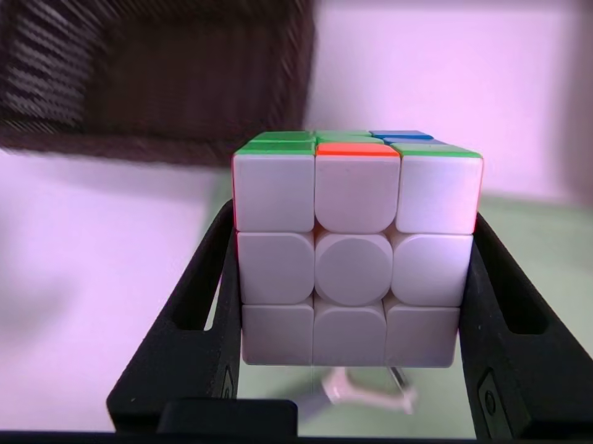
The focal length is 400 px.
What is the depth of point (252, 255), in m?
0.104
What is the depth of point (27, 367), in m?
0.394
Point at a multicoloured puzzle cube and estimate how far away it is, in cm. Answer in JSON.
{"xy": [354, 259], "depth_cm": 10.3}
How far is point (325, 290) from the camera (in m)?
0.106
